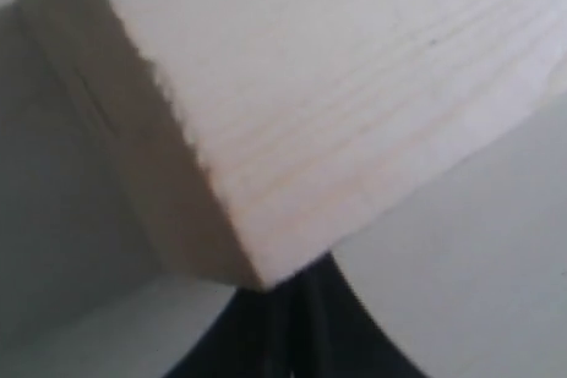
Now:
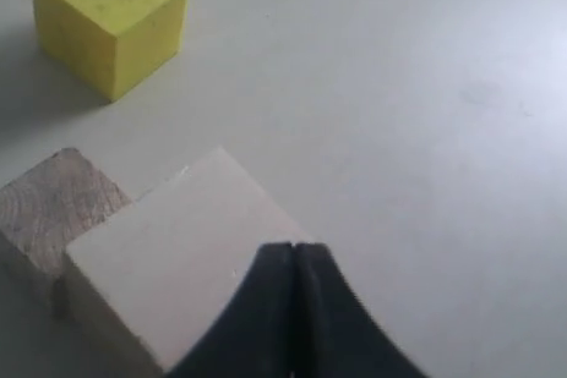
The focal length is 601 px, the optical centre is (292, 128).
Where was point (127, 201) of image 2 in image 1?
out of view
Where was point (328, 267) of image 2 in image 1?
on the gripper
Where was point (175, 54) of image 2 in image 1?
out of view
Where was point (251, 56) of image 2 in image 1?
out of view
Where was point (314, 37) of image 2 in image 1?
out of view
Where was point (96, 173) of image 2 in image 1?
out of view
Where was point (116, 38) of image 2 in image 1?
out of view
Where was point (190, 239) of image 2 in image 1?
out of view
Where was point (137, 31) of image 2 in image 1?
out of view
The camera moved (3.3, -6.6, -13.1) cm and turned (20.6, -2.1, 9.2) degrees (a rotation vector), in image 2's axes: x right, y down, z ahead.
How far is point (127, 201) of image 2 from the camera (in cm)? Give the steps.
Match in image 1: out of view, so can't triangulate
Depth ≈ 27.1 cm
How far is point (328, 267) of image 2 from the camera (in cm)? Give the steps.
Match in image 1: it moves with the camera, so can't triangulate
Depth ≈ 10.4 cm
